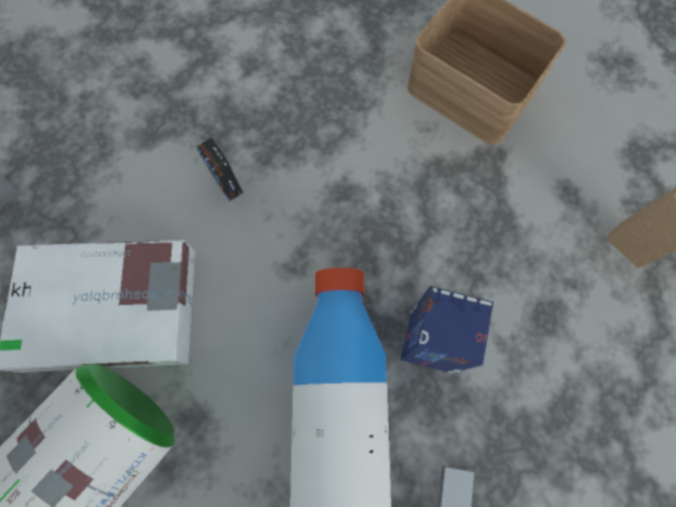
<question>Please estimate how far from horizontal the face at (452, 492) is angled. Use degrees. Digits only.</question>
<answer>0</answer>
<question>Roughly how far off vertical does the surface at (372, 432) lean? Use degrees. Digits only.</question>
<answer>49</answer>
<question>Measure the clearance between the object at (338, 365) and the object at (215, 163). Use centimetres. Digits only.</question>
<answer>8.1</answer>
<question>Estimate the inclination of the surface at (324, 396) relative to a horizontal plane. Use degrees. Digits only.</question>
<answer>18</answer>
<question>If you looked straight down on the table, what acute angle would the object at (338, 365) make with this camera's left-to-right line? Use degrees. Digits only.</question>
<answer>90</answer>
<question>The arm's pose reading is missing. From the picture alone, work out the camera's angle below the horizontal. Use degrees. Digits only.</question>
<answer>75</answer>
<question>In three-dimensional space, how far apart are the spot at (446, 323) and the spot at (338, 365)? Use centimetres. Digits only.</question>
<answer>6.4</answer>
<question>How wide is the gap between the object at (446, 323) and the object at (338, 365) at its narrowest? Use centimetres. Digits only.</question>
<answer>1.1</answer>
